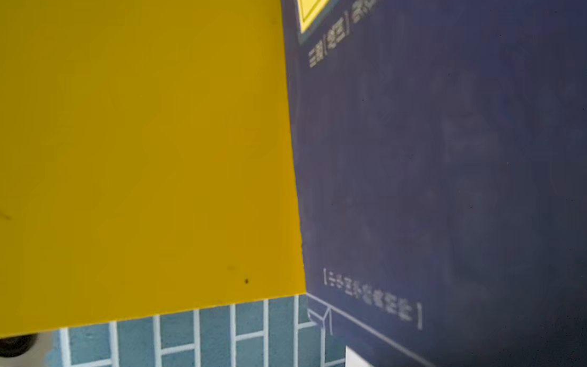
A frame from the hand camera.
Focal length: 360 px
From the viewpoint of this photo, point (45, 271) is 11 centimeters away.
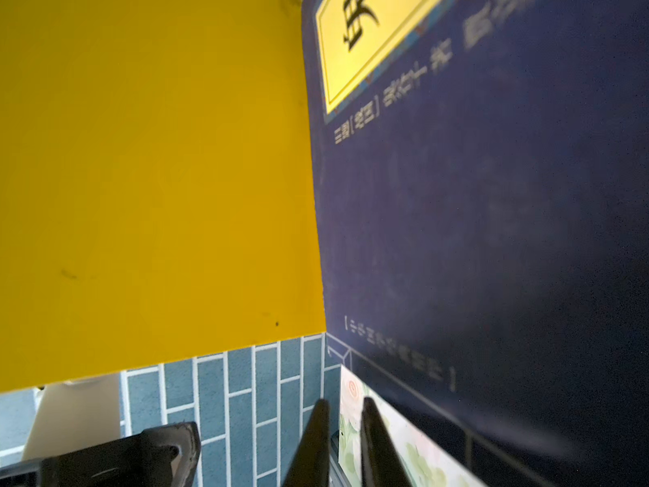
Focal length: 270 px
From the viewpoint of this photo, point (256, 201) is 10 centimeters away.
